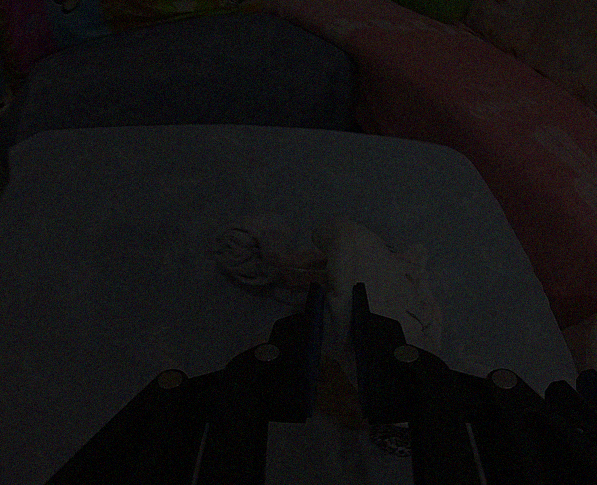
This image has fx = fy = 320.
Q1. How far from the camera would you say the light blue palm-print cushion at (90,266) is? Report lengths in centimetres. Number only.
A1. 24.8

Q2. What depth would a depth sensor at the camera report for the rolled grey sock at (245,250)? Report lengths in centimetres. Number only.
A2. 23.1

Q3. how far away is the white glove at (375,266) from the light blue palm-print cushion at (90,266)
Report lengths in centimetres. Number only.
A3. 25.1

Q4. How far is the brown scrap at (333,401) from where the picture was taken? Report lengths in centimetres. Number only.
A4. 20.0

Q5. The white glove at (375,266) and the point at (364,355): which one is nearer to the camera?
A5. point at (364,355)

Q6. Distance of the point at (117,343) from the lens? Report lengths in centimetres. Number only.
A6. 21.4

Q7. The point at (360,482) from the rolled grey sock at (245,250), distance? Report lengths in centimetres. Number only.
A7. 18.9

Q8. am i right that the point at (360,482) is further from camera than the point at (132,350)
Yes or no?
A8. no

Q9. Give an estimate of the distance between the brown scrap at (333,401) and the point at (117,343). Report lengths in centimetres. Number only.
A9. 17.0

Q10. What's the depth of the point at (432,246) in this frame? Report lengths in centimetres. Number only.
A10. 30.4

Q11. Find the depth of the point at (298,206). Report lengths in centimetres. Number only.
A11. 31.4

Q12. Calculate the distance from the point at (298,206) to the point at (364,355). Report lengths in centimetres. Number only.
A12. 24.2

